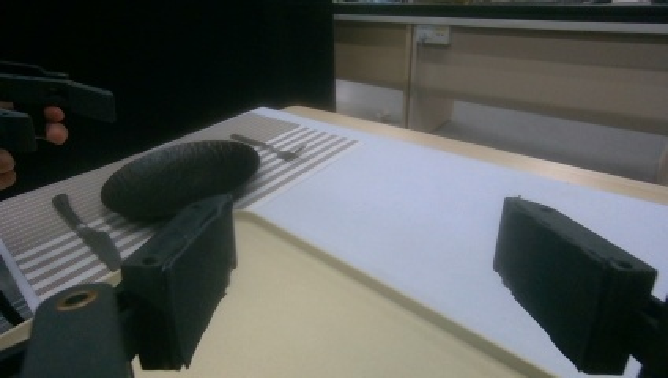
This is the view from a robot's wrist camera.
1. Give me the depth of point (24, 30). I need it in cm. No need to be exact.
around 52 cm
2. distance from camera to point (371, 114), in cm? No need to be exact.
around 163 cm
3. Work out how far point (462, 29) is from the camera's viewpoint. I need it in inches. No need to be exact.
around 48 in
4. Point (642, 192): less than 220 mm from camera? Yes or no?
no
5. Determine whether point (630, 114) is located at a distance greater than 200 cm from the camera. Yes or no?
no
